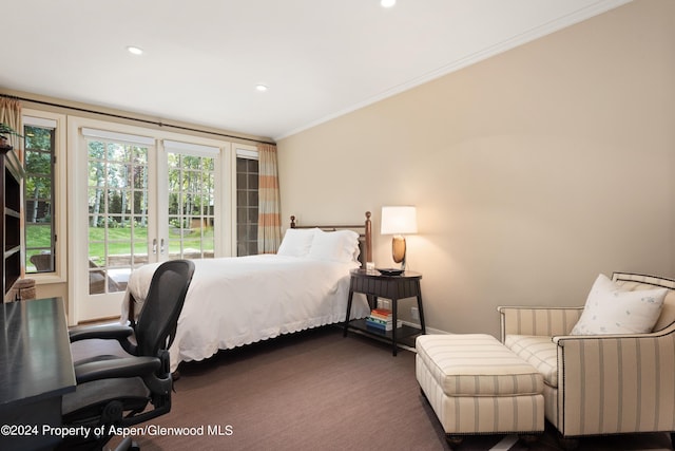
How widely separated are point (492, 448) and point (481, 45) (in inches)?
111

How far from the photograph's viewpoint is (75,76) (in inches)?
131

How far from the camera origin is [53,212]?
383 centimetres

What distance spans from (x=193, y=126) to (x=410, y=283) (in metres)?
3.73

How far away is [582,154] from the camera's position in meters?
2.41

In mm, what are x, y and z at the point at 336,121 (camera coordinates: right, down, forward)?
(-7, -1334, 4469)

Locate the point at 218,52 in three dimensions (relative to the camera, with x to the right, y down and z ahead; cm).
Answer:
(-99, -144, 288)

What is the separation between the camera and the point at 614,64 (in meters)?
2.28

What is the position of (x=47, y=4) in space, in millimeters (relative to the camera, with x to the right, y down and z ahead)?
(-1899, -1446, 2271)

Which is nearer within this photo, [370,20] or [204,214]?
[370,20]

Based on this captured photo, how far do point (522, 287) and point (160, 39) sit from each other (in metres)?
3.41

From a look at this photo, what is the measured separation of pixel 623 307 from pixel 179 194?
4.81m

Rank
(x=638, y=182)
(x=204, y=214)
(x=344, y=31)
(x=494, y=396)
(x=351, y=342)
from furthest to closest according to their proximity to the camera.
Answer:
(x=204, y=214) → (x=351, y=342) → (x=344, y=31) → (x=638, y=182) → (x=494, y=396)

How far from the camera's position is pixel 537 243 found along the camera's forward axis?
264 centimetres

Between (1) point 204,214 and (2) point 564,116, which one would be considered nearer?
(2) point 564,116

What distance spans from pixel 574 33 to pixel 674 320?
1970mm

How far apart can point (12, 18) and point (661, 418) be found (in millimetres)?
4567

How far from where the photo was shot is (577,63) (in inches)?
96.1

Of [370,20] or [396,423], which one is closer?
[396,423]

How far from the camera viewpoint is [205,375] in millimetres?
2621

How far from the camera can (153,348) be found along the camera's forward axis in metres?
1.41

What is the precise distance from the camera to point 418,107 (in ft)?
11.4

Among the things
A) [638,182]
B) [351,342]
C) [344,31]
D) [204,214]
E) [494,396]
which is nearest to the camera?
[494,396]
